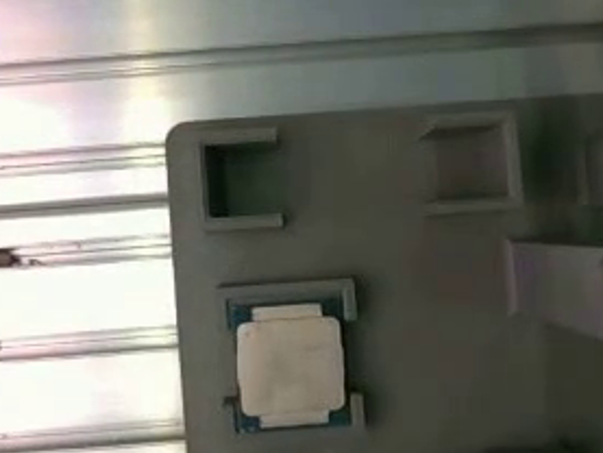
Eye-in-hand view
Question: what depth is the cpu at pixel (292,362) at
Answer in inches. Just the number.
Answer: 13.9

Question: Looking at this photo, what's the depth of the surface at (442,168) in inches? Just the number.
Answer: 14.5

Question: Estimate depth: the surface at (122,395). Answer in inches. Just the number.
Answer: 14.7

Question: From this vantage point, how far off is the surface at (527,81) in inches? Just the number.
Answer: 14.8

